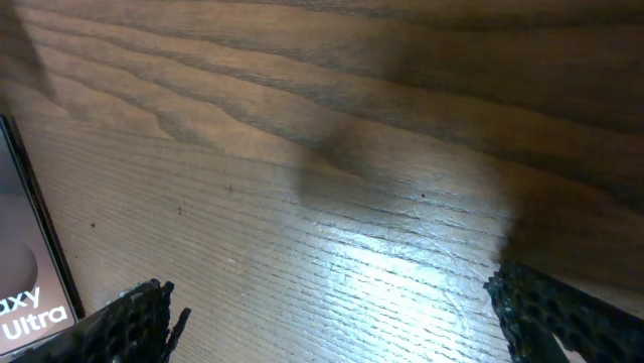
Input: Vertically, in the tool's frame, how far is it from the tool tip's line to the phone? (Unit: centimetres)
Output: down by 10.3
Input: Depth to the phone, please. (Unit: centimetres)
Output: 22.6
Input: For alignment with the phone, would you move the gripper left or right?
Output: left
